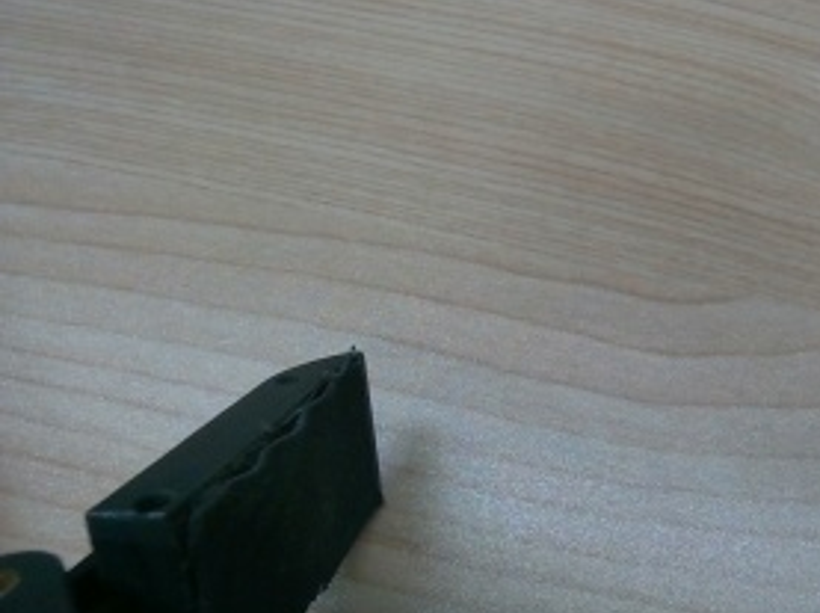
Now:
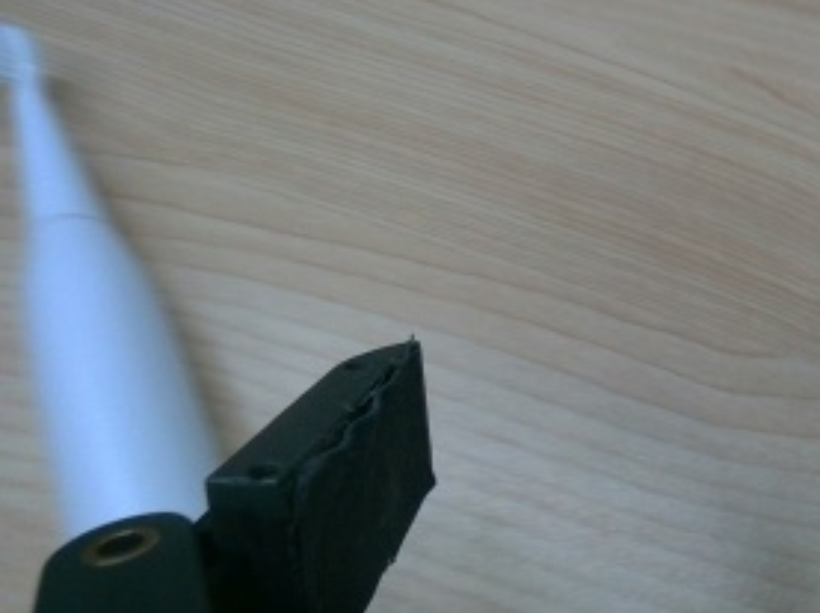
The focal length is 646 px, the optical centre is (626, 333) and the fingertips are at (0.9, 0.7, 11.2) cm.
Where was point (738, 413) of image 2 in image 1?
[683, 383]
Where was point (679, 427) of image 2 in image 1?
[600, 414]
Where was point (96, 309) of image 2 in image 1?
out of view
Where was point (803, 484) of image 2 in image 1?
[780, 475]
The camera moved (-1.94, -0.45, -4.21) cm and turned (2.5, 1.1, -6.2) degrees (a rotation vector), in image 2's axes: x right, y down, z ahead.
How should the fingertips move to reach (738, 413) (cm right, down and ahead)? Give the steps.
Same point in image 1: (683, 383)
Lens distortion: small
With the camera's turn undone = (683, 383) rotated by (-2.5, -1.1, 6.2) degrees = (663, 417)
Shift in x = 663 - 738 = -75 px
Pixels from centre = 663 - 626 = 37 px
Depth = (focal length × move right - pixels from centre × move ahead) / shift = (646 × (-1.94) - 37 × (-4.21)) / (-75) = (-1253.24 - (-155.77)) / (-75) = -1097.47 / (-75) = 14.6 cm
Right of the camera = (x - centre x) × depth / focal length = (738 - 626) × 14.6 / 646 = 2.5 cm
Down from the camera = (y - centre y) × depth / focal length = (413 - 333) × 14.6 / 646 = 1.8 cm
From the fingertips = (right, down, depth) - fingertips = (2.5, 1.8, 14.6) - (0.9, 0.7, 11.2) = (1.6, 1.1, 3.4) cm
Is that point where the fingertips would close? no
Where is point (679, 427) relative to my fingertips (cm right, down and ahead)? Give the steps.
Same point in image 1: (600, 414)
Lens distortion: small
With the camera's turn undone = (600, 414) rotated by (-2.5, -1.1, 6.2) degrees = (577, 439)
Shift in x = 577 - 679 = -102 px
Pixels from centre = 577 - 626 = -49 px
Depth = (focal length × move right - pixels from centre × move ahead) / shift = (646 × (-1.94) - (-49) × (-4.21)) / (-102) = (-1253.24 - 206.29) / (-102) = -1459.53 / (-102) = 14.3 cm
Right of the camera = (x - centre x) × depth / focal length = (679 - 626) × 14.3 / 646 = 1.2 cm
Down from the camera = (y - centre y) × depth / focal length = (427 - 333) × 14.3 / 646 = 2.1 cm
From the fingertips = (right, down, depth) - fingertips = (1.2, 2.1, 14.3) - (0.9, 0.7, 11.2) = (0.3, 1.4, 3.1) cm
Is that point where the fingertips would close? no
